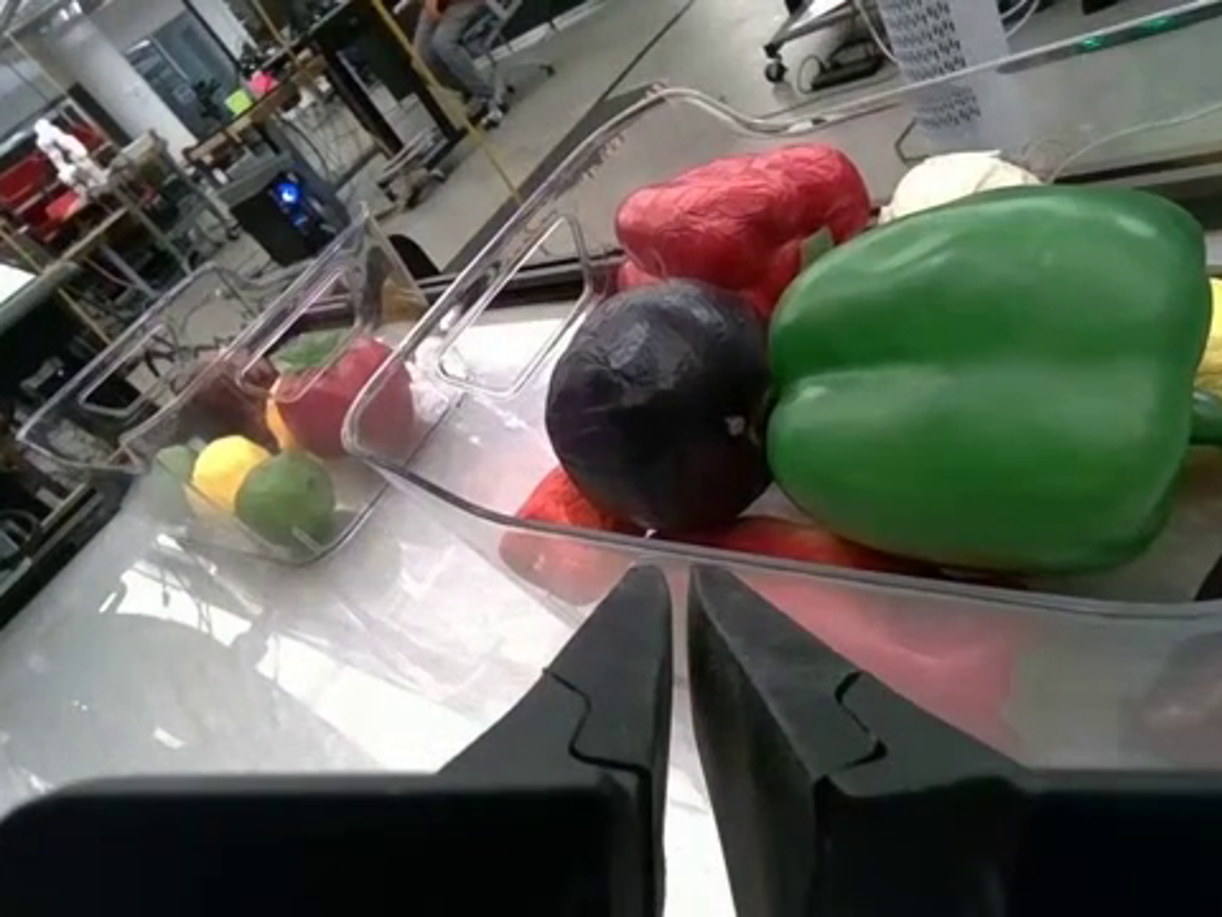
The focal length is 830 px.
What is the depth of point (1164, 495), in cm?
14.8
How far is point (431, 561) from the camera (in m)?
0.354
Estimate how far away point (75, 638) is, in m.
0.493
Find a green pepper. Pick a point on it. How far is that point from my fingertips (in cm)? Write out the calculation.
Where the fingertips would meet: pixel (676, 602), depth ≈ 10.9 cm
Green pepper: pixel (996, 383), depth ≈ 14.7 cm
Forward = object depth − fingertip depth = 14.7 − 10.9 = 3.8 cm
Right of the fingertips ≈ 6.1 cm
Down from the fingertips ≈ -3.3 cm
Straight-line distance = √(forward² + right² + down²) = √(3.8² + 6.1² + (-3.3)²) = 7.9 cm
